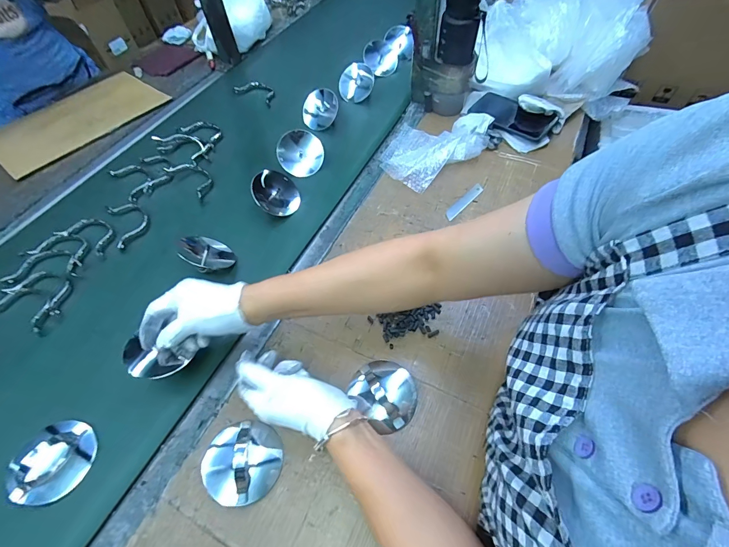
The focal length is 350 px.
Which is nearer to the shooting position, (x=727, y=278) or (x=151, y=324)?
(x=727, y=278)

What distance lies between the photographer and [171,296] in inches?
15.83

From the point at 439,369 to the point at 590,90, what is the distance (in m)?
0.713

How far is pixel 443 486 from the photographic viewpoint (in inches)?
15.04

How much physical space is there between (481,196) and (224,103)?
0.628 meters

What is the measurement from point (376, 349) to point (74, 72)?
3.598ft

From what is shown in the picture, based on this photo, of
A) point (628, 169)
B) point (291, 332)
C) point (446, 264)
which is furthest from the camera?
point (291, 332)

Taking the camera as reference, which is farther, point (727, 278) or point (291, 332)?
point (291, 332)

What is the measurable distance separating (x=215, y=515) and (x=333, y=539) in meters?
0.127

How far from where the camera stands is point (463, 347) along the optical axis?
47.1 centimetres

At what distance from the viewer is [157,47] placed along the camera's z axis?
1025 mm

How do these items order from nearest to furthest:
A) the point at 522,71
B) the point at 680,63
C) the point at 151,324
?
1. the point at 151,324
2. the point at 522,71
3. the point at 680,63

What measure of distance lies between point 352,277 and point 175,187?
1.572 feet

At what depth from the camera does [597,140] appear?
780 mm

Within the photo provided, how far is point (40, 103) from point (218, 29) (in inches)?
19.13

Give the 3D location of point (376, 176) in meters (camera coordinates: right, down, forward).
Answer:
(0.023, -0.184, 0.661)

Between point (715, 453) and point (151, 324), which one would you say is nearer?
point (715, 453)

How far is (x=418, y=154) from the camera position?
0.666m

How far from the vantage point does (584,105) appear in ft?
2.376

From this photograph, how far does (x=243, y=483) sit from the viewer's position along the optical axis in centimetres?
37.4

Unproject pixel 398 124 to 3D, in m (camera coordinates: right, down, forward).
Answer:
(0.073, -0.322, 0.755)

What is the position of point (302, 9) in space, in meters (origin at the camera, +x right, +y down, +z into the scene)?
(-0.197, -0.839, 1.113)

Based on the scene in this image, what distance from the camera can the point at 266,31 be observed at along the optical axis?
1028 mm
